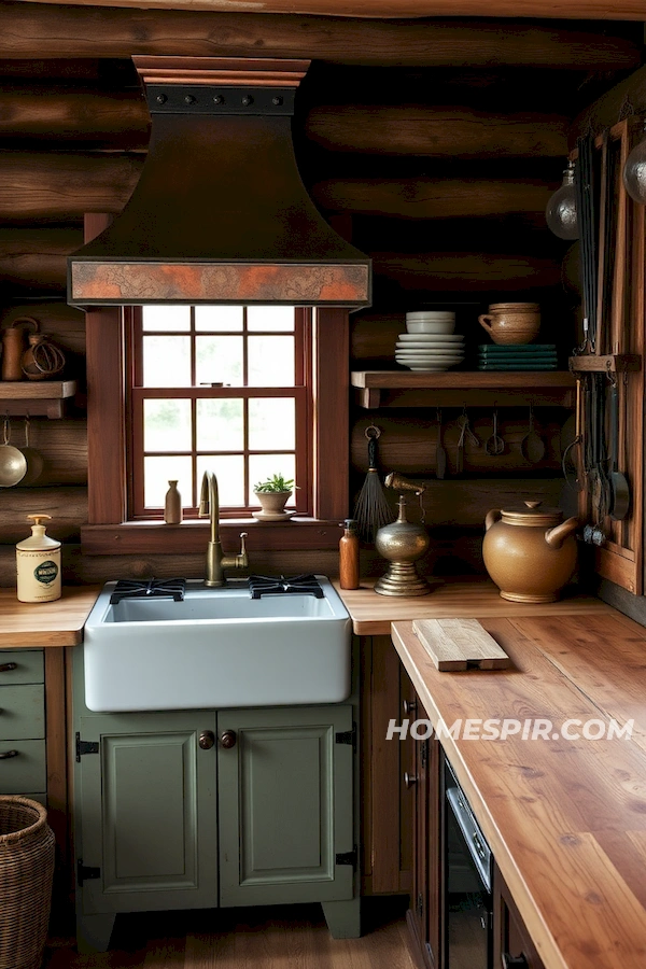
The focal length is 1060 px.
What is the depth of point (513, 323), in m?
3.811
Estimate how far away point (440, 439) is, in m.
4.012
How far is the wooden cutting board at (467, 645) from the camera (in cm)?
294.9
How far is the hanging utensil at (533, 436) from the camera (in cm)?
404.3
